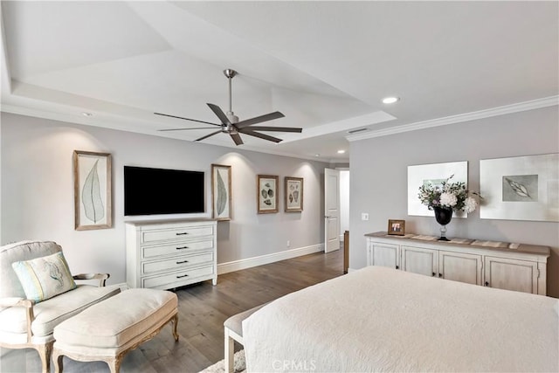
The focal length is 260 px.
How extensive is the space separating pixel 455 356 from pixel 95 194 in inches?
164

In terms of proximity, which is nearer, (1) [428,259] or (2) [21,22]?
(2) [21,22]

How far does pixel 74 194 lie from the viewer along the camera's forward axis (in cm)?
345

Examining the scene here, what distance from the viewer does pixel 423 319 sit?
150cm

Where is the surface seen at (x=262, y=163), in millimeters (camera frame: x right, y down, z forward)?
(-365, -486, 5660)

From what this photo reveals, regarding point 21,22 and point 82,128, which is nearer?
point 21,22

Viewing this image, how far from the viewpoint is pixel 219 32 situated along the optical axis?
7.00 feet

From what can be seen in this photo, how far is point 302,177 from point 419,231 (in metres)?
3.18

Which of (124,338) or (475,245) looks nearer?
(124,338)

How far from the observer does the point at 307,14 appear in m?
1.48

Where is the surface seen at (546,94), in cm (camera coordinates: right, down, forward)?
(273, -94, 270)

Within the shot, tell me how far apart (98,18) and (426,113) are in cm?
352

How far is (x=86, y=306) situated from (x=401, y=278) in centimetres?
281

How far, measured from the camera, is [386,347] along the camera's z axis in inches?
48.4

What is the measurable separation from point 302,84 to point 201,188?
8.38 feet

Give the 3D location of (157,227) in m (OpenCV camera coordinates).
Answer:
(-1.74, 0.58, 3.76)

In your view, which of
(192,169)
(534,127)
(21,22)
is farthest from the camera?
(192,169)

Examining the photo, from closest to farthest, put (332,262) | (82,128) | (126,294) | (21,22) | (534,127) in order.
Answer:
(21,22) → (126,294) → (534,127) → (82,128) → (332,262)

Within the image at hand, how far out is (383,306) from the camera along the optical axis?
167cm

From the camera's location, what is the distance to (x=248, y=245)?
537 centimetres

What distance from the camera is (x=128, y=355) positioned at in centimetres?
243

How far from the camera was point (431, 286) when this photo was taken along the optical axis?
6.57 ft

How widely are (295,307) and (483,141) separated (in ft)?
10.5
